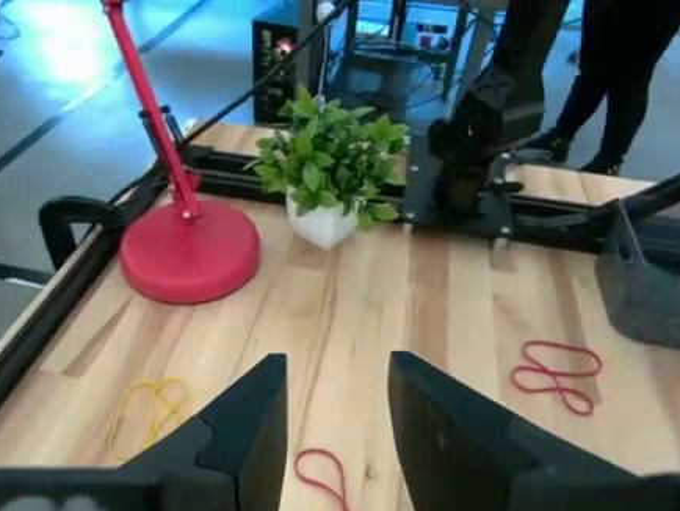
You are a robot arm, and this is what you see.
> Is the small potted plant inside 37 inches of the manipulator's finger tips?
Yes
